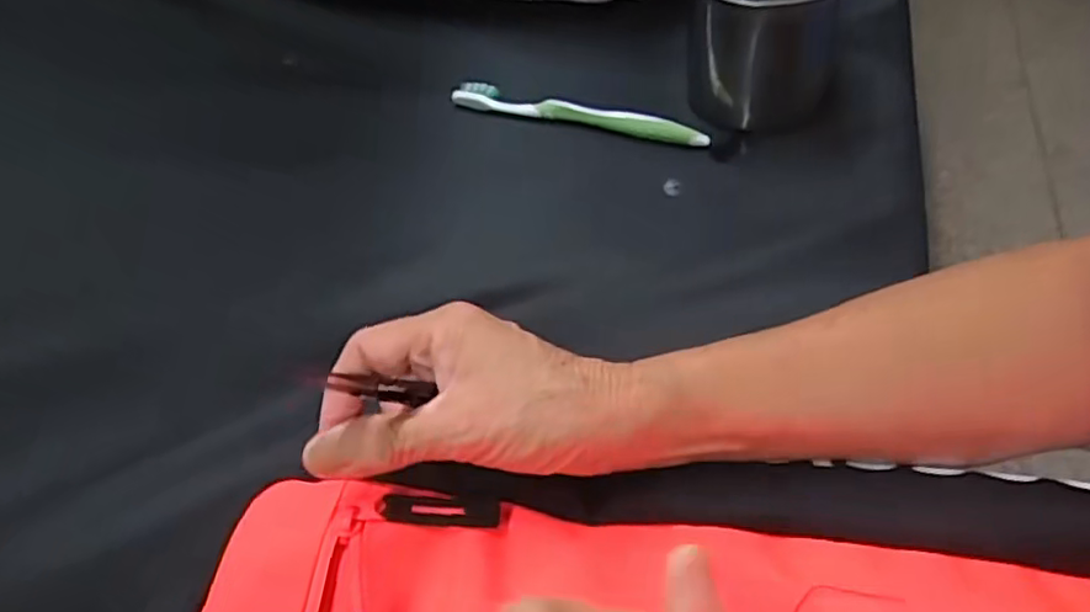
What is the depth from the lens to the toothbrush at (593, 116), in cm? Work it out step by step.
Edge pixels: (451, 92), (711, 137)
True size parallel to the image plane ≈ 18.4 cm
Size in the image = √((711 − 451)² + (137 − 92)²) = 264 px
Focal length ≈ 750 px
Distance from the camera = focal length × true size ÷ size in the image = 750 × 18.4 ÷ 264 = 52.3 cm
